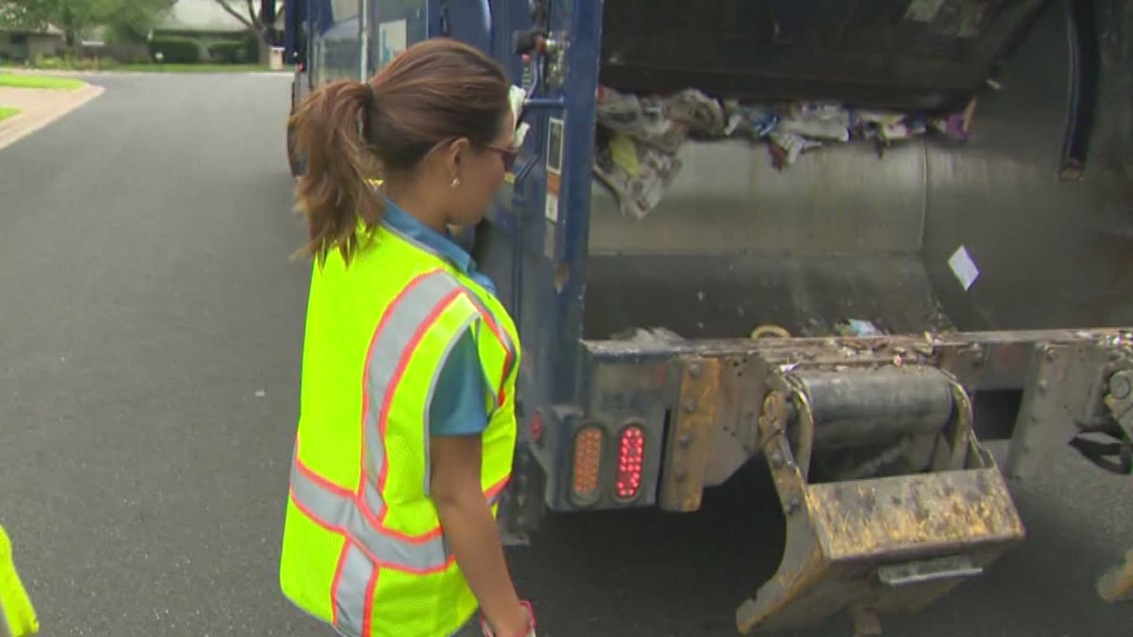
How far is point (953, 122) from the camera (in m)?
4.332
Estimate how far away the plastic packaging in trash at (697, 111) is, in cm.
404.3
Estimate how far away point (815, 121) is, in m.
4.285
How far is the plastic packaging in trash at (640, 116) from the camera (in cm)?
383.2
